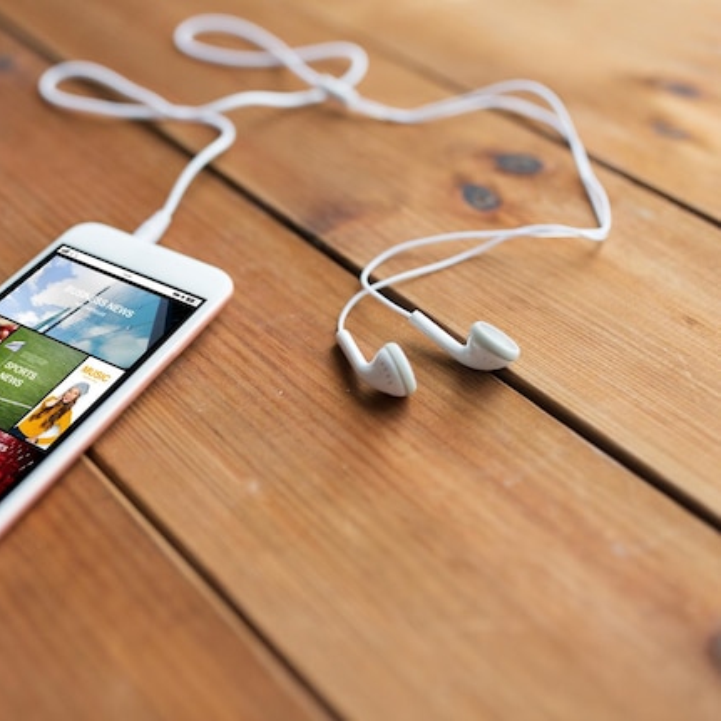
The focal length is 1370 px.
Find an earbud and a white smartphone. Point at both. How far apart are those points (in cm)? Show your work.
Earbud: pixel (475, 345), depth ≈ 42.1 cm
White smartphone: pixel (10, 393), depth ≈ 41.4 cm
Offset across the image ≈ 14.3 cm
Depth offset = 42.1 - 41.4 = 0.7 cm
Straight-line distance = √(offset across the image² + depth offset²) = √(14.3² + 0.7²) = 14.3 cm
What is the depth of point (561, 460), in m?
0.40
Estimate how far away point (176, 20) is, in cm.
60.8
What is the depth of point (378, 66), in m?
0.58
